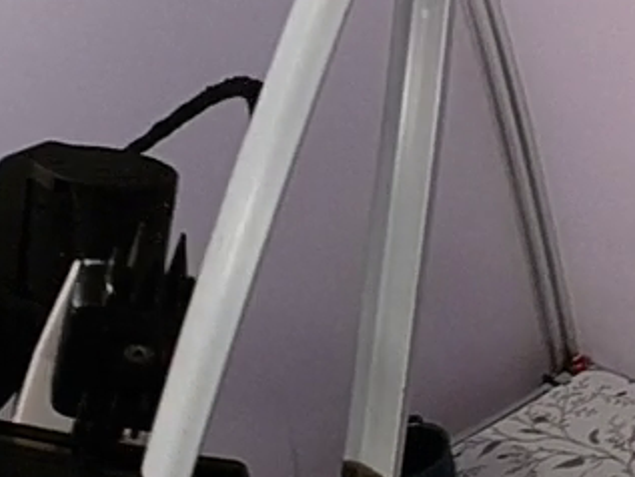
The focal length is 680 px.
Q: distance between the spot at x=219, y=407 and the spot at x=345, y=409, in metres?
approximately 0.139 meters

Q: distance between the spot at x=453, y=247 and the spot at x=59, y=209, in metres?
approximately 0.574 meters

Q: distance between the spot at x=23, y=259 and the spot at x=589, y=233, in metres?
approximately 0.614 meters

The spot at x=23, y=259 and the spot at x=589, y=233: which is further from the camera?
the spot at x=589, y=233

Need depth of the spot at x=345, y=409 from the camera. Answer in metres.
approximately 0.725 meters

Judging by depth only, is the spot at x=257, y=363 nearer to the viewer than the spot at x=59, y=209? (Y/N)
N

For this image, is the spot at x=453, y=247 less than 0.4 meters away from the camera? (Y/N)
N

